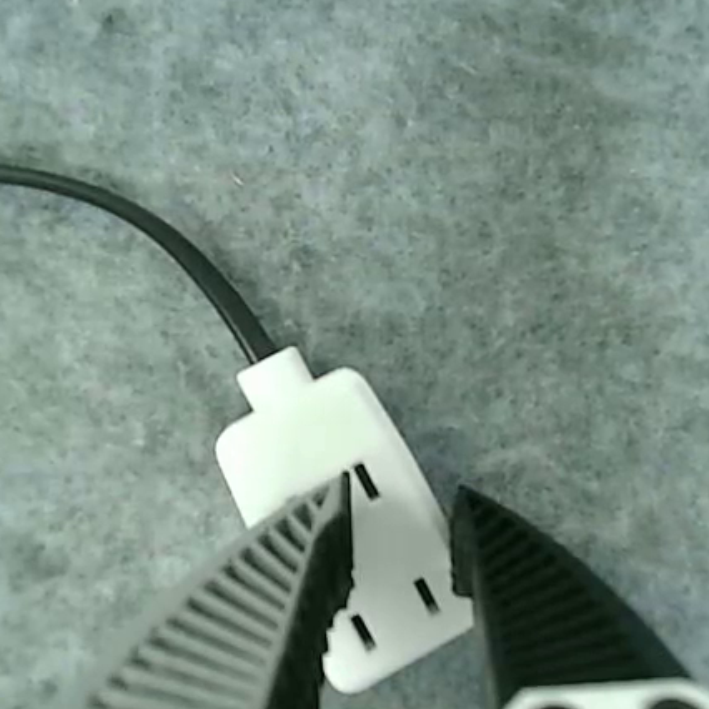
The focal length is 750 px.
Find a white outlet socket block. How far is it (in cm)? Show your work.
Position in the image: (317, 430)
Opposite edges: (260, 362), (419, 656)
Apparent size = sqrt((419 - 260)^2 + (656 - 362)^2) = 334 px
True size: about 5.7 cm
Distance from the camera = focal length * true size / apparent size = 750 * 5.7 / 334 = 12.8 cm
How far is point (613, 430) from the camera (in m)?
0.149
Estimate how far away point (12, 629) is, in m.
0.133
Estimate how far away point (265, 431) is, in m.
0.130
